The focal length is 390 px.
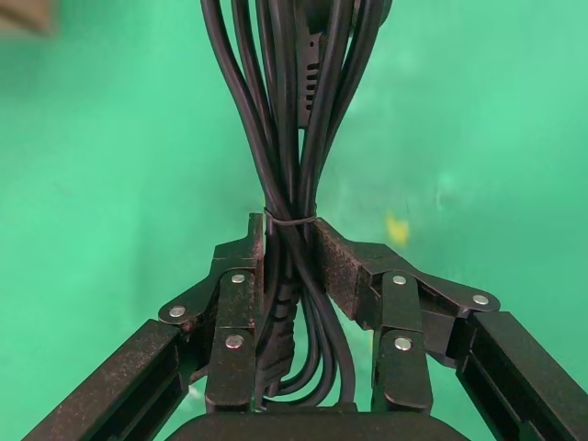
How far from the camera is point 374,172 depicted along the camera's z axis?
217 mm

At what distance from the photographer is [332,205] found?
220 millimetres

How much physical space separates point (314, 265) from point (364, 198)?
79 mm

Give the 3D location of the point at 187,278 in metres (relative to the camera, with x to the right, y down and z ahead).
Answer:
(-0.061, 0.034, 0.221)

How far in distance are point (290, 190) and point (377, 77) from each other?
0.319 feet

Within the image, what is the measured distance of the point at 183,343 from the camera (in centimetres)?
9.8

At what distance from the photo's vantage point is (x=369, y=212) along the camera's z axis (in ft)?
0.731

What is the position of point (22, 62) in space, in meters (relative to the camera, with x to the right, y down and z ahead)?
(-0.137, -0.080, 0.188)

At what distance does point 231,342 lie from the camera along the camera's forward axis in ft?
0.299

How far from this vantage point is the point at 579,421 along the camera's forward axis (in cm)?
8.0

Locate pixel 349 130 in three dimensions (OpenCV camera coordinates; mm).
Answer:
(28, -47, 210)

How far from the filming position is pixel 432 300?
0.120 m

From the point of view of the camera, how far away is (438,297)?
11.8cm

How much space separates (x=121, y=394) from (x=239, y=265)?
54 mm

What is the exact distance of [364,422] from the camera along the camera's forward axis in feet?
0.234
